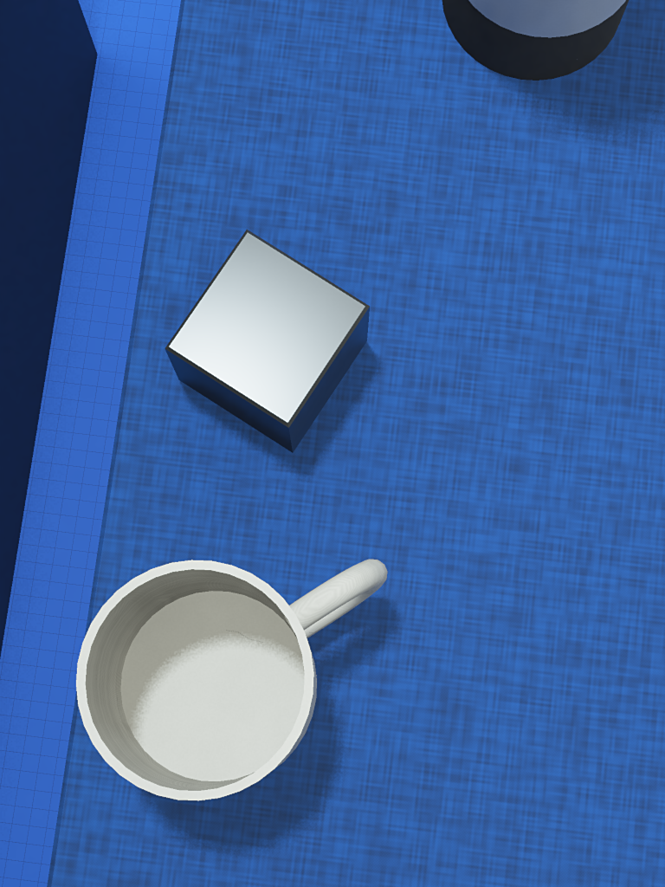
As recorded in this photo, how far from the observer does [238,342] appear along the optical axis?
549 mm

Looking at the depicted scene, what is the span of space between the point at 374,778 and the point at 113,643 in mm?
114

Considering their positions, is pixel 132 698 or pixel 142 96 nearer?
pixel 132 698

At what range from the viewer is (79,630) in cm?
152.2

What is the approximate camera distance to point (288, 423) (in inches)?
21.43

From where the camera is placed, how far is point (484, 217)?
0.61 m

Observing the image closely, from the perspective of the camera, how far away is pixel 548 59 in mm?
605

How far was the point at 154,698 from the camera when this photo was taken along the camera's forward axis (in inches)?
22.66

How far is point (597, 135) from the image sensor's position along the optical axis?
621 mm

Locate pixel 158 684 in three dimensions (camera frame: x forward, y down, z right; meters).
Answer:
(0.576, 0.092, -0.066)

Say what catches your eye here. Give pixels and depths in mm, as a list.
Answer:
- cube [269,340]: 549 mm

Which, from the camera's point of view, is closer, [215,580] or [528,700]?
[215,580]

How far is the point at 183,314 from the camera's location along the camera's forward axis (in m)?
0.61

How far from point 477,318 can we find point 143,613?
17.7 centimetres

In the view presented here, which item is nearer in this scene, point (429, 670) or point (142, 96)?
point (429, 670)

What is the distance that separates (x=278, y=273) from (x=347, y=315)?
30 mm

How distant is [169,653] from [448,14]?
282 millimetres

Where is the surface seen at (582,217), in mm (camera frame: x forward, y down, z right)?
(614, -91, 101)
